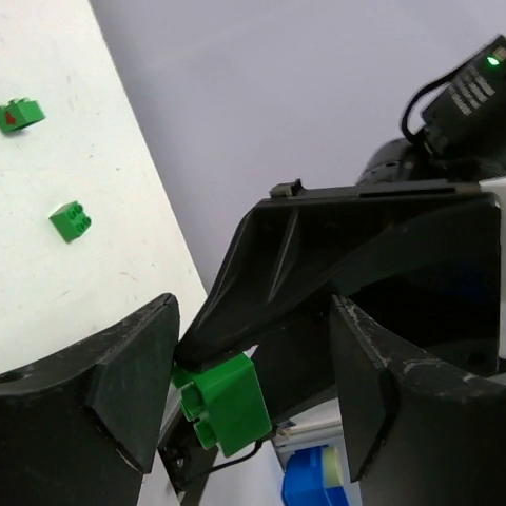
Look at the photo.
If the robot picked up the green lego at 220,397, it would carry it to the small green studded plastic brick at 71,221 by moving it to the left in the frame.
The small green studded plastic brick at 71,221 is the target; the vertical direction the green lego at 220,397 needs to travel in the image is up.
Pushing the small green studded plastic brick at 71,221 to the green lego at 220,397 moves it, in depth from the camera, closer
